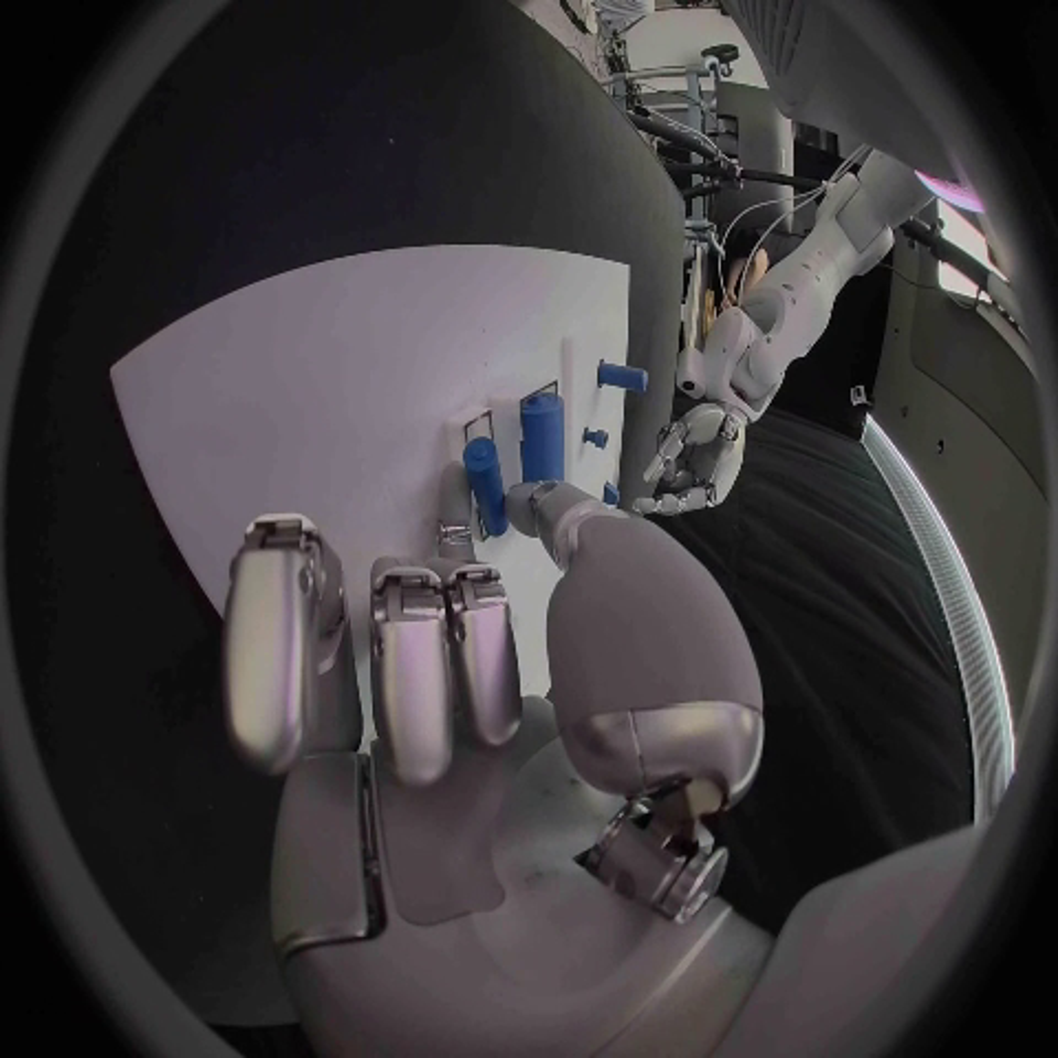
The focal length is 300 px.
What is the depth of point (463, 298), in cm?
12.7
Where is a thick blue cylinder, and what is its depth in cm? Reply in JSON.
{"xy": [618, 375], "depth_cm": 23.8}
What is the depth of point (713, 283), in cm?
132.3
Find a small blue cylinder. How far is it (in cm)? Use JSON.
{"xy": [479, 457], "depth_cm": 12.7}
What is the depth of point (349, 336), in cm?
9.0
